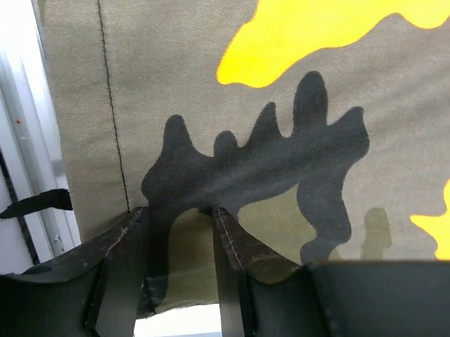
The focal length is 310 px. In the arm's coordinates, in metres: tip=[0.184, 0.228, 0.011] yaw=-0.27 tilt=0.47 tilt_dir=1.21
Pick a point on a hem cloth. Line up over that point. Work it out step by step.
Hem cloth: at (179, 256)
Spot straight below the gripper: (178, 214)
Gap right in the picture ≈ 0.001 m
Gap up in the picture ≈ -0.025 m
Picture right, in the arm's axes = (cos(yaw), sin(yaw)) = (cos(-0.27), sin(-0.27)) = (0.964, -0.267)
Picture up, in the arm's axes = (-sin(yaw), cos(yaw)) = (0.267, 0.964)
Move = gap right * picture right + gap up * picture up = 0.001 * (0.964, -0.267) + (-0.025) * (0.267, 0.964) = (-0.006, -0.024) m
Goal = tip + move = (0.184, 0.228) + (-0.006, -0.024) = (0.178, 0.204) m
Length of the move = sqrt((-0.006)^2 + (-0.024)^2) = 0.025 m
Lined up before the move (within 0.02 m)? 0.025 >= 0.02, so no
